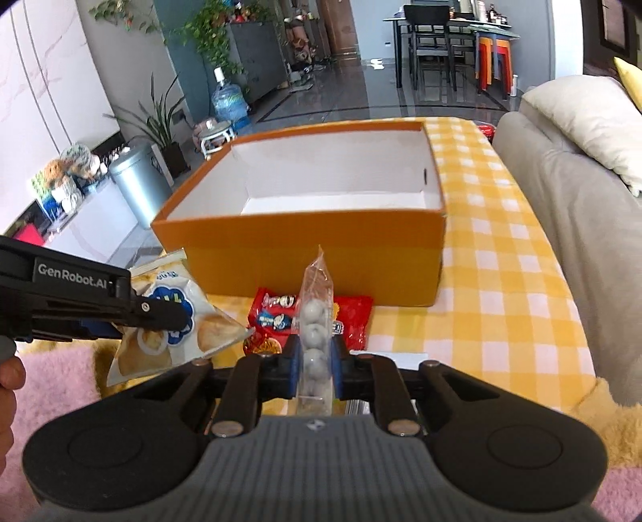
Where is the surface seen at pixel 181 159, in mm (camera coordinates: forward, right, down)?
(1772, -900, -742)

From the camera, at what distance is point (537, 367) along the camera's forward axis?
8.19 inches

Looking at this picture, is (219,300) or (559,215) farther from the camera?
(559,215)

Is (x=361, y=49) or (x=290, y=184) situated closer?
(x=290, y=184)

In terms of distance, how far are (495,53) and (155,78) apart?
2.720m

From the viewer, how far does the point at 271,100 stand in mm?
2883

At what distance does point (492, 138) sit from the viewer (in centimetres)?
83.3

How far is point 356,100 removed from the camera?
2304mm

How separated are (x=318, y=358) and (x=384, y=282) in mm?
160

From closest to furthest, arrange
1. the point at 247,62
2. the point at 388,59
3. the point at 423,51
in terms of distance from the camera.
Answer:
the point at 423,51, the point at 247,62, the point at 388,59

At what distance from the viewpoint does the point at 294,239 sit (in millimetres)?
257

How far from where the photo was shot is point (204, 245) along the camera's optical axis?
11.44 inches

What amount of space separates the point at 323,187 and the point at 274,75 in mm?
3263

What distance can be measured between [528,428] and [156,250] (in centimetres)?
141.2

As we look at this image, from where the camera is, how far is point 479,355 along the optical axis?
0.233 metres

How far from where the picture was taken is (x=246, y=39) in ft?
7.299

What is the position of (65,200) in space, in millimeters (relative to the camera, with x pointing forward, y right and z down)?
(1091, -1271, -357)

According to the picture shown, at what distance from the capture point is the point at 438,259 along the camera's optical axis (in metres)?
0.238

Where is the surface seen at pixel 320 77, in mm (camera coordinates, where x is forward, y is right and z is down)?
(3425, 48, -2573)

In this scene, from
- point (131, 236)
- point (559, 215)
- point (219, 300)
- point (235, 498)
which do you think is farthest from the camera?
point (131, 236)

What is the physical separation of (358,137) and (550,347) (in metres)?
0.346

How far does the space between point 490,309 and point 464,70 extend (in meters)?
4.086

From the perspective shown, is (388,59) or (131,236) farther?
(388,59)
